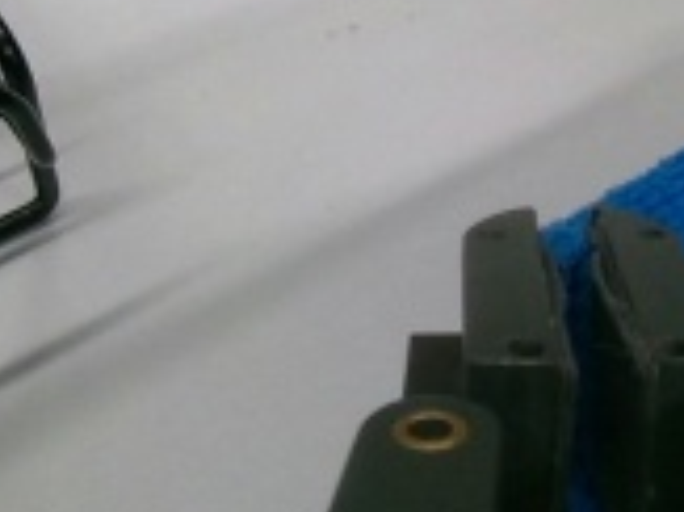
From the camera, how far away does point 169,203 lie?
189 mm

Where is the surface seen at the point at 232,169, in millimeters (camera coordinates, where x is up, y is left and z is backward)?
(18, 22, -194)

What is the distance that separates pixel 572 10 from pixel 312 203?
0.092 metres

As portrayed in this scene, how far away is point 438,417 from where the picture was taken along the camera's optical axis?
0.071m

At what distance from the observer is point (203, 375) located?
6.66 inches

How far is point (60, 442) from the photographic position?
0.528ft

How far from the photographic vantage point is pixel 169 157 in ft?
0.639

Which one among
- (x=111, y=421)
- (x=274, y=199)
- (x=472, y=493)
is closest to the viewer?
(x=472, y=493)

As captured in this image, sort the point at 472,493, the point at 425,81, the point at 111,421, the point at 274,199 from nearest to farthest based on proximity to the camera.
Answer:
the point at 472,493 < the point at 111,421 < the point at 274,199 < the point at 425,81

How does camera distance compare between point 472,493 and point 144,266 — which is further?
point 144,266

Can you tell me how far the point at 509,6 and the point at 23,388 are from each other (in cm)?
14.4

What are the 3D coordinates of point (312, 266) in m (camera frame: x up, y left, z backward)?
(-0.002, 0.005, -0.183)

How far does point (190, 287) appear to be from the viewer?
0.586ft

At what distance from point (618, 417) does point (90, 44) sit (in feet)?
0.544

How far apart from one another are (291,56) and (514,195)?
0.061 meters

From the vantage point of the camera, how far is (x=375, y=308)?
0.178m

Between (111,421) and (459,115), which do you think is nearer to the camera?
(111,421)

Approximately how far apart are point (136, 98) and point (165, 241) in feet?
0.123

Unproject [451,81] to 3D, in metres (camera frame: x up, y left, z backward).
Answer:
(0.041, -0.026, -0.212)

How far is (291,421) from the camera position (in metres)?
0.165

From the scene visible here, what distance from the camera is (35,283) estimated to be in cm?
17.7

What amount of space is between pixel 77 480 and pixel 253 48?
0.104m

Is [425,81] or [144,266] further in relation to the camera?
[425,81]
